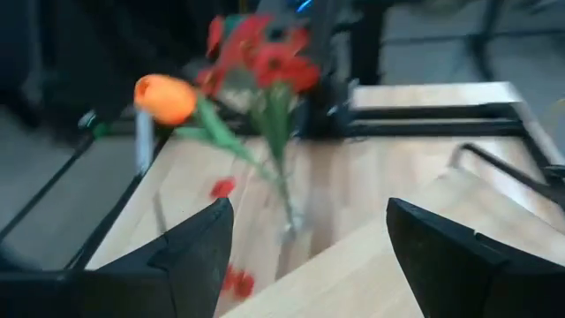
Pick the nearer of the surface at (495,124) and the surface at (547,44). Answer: the surface at (495,124)
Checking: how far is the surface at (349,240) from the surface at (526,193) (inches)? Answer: 14.0 inches
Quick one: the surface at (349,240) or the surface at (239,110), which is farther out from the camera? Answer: the surface at (239,110)
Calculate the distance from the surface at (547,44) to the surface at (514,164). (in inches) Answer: 101.9 inches
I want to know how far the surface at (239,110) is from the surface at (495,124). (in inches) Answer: 19.7 inches
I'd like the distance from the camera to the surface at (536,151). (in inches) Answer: 19.0 inches
